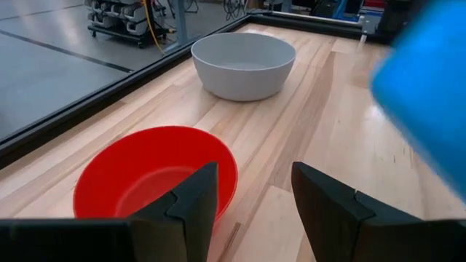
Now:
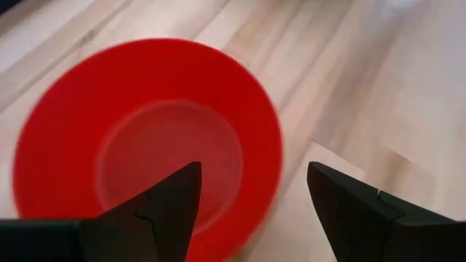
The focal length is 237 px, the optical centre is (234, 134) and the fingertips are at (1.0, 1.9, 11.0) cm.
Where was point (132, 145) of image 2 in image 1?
[143, 194]
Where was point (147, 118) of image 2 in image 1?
[154, 177]
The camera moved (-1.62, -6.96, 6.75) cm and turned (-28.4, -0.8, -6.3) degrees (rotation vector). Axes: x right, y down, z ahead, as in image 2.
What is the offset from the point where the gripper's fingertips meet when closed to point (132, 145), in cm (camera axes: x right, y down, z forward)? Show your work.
Same point in image 1: (143, 194)
Lens distortion: small
Corrected for the turn = (143, 194) rotated by (28.4, 0.8, 6.3) degrees = (146, 64)
Disparity in y = 64 − 145 = -81 px
Pixels from centre = 64 − 134 = -70 px
Depth = (focal length × move down − pixels from centre × move ahead) ÷ disparity = (237 × (-6.96) − (-70) × 6.75) ÷ (-81) = (-1649.52 − (-472.5)) ÷ (-81) = -1177.02 ÷ (-81) = 14.5 cm
Right of the camera = (x − centre x) × depth ÷ focal length = (132 − 234) × 14.5 ÷ 237 = -6.2 cm
Down from the camera = (y − centre y) × depth ÷ focal length = (145 − 134) × 14.5 ÷ 237 = 0.7 cm
From the fingertips = (right, down, depth) − fingertips = (-6.2, 0.7, 14.5) − (1.0, 1.9, 11.0) = (-7.2, -1.2, 3.5) cm
Between the fingers? no
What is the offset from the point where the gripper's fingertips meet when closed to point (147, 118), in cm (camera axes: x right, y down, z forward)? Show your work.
Same point in image 1: (154, 177)
Lens distortion: small
Corrected for the turn = (154, 177) rotated by (28.4, 0.8, 6.3) degrees = (157, 47)
Disparity in y = 47 − 118 = -71 px
Pixels from centre = 47 − 134 = -87 px
Depth = (focal length × move down − pixels from centre × move ahead) ÷ disparity = (237 × (-6.96) − (-87) × 6.75) ÷ (-71) = (-1649.52 − (-587.25)) ÷ (-71) = -1062.27 ÷ (-71) = 15.0 cm
Right of the camera = (x − centre x) × depth ÷ focal length = (147 − 234) × 15.0 ÷ 237 = -5.5 cm
Down from the camera = (y − centre y) × depth ÷ focal length = (118 − 134) × 15.0 ÷ 237 = -1.0 cm
From the fingertips = (right, down, depth) − fingertips = (-5.5, -1.0, 15.0) − (1.0, 1.9, 11.0) = (-6.5, -2.9, 4.0) cm
Between the fingers? no
